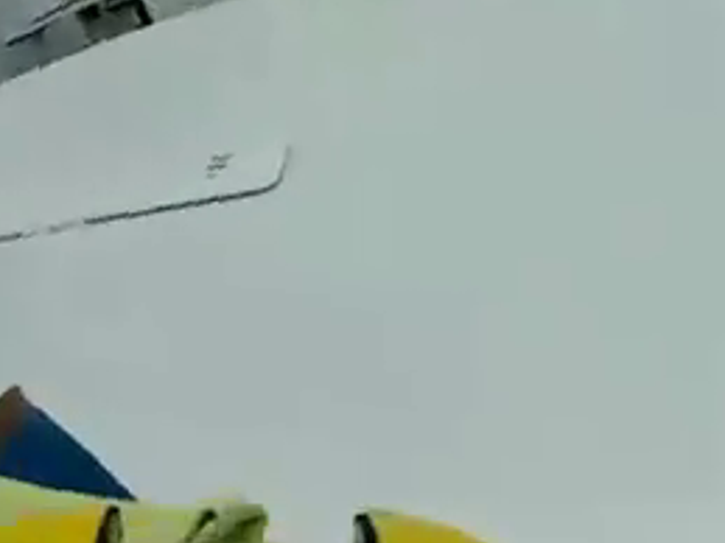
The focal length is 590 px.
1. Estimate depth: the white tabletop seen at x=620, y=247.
~19.7 centimetres
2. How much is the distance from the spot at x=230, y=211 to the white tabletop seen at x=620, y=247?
~18.3 centimetres
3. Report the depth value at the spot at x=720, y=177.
~21.0 centimetres
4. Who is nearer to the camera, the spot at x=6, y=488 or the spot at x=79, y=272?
the spot at x=6, y=488
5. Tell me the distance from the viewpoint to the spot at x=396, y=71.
~38.0 centimetres
